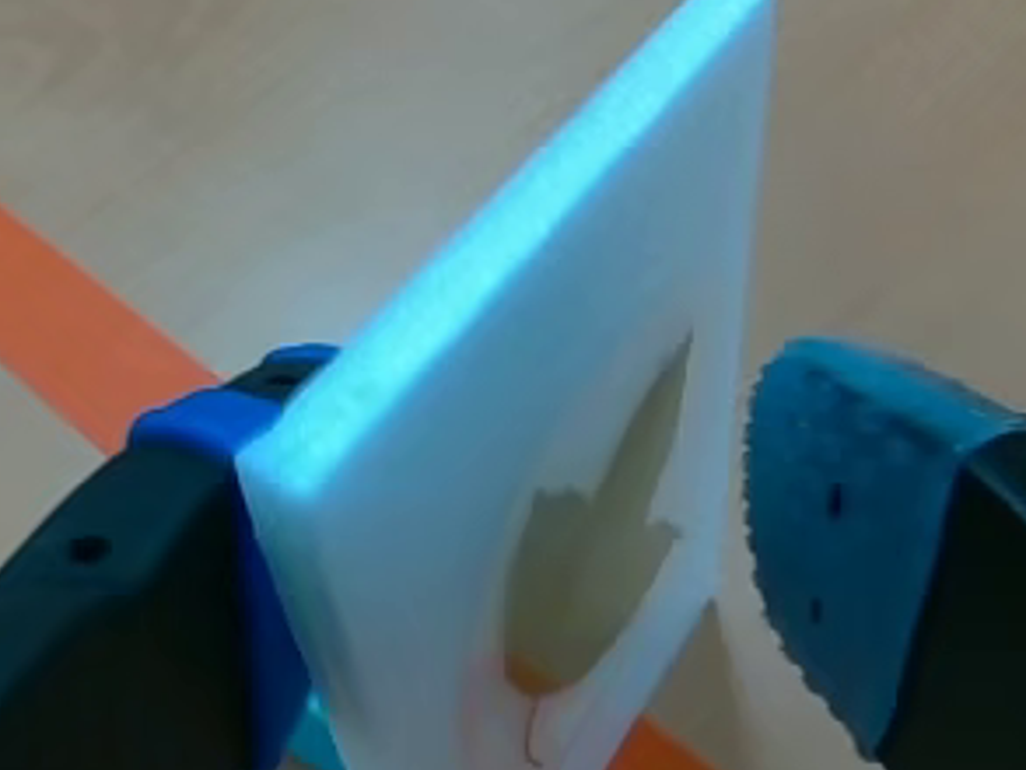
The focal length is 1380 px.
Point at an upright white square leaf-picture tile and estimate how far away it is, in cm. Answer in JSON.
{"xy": [537, 229], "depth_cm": 10.6}
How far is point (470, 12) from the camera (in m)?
0.261
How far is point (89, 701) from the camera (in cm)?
9.4
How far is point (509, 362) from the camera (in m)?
0.108
